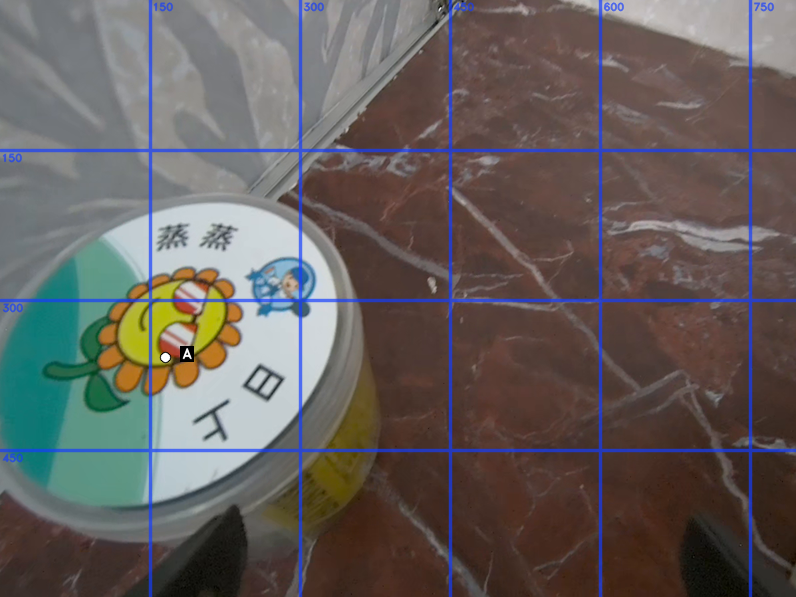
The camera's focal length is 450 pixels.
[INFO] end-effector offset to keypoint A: 69 millimeters to the left, 27 millimeters up, 23 millimeters forward
